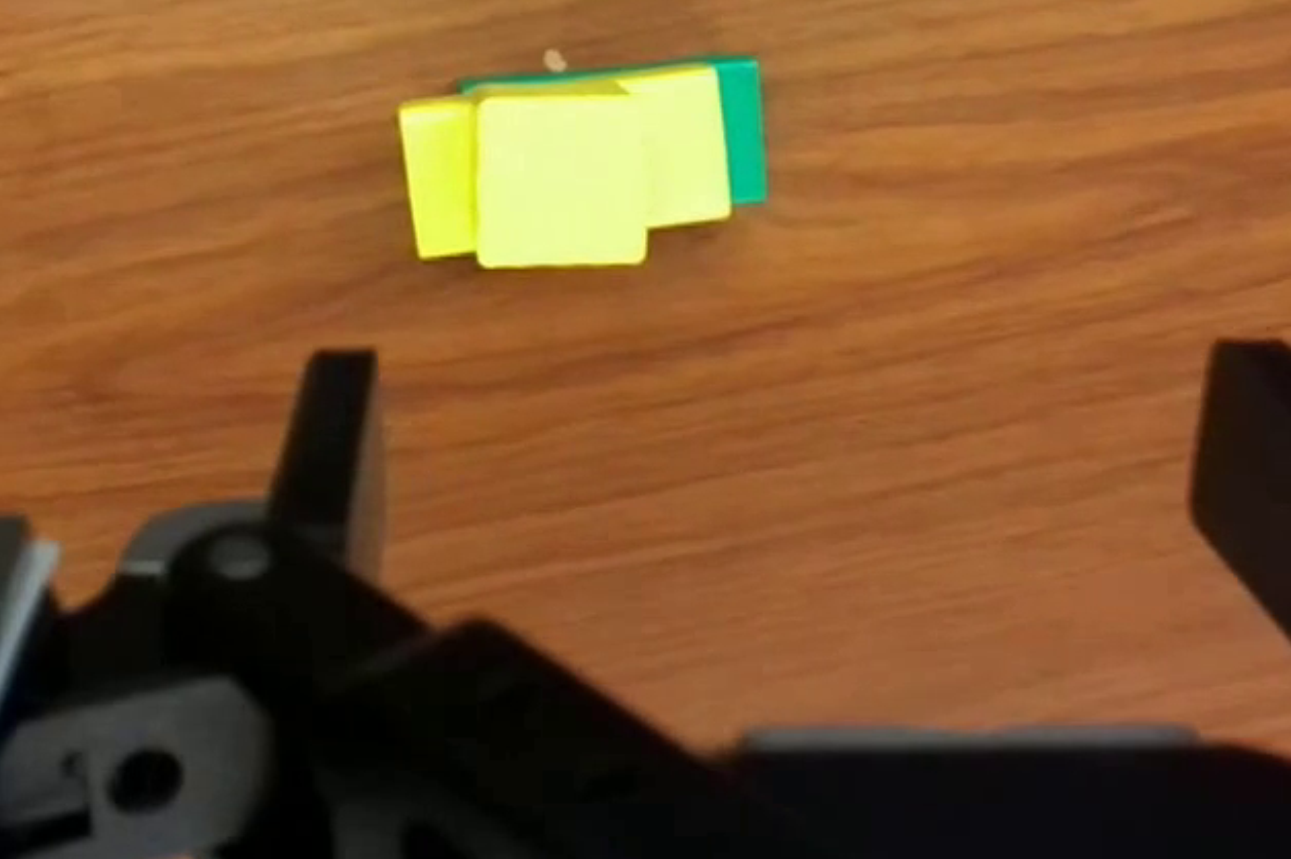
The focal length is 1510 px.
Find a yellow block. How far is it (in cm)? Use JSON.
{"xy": [566, 179], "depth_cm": 28.5}
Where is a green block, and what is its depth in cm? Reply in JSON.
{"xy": [739, 77], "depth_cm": 30.5}
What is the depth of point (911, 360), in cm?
35.1
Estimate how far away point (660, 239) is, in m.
0.34
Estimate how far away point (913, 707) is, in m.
0.36
